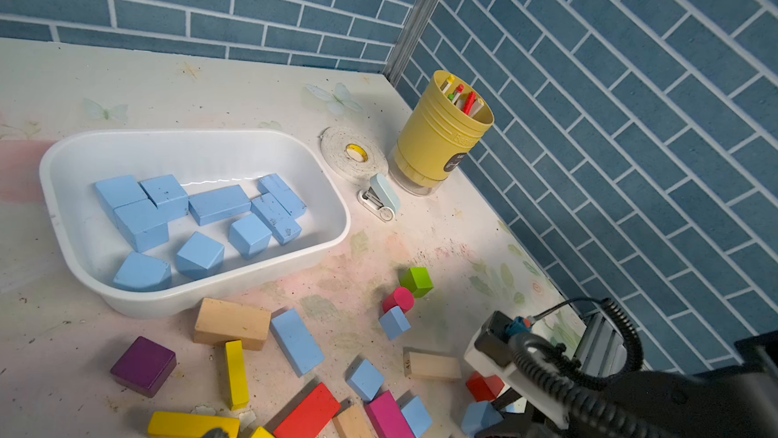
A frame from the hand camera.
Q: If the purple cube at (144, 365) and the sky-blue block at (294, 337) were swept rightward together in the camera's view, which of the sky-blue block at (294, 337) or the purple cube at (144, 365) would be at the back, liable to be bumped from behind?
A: the purple cube
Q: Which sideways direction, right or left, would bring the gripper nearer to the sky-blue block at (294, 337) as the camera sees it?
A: left
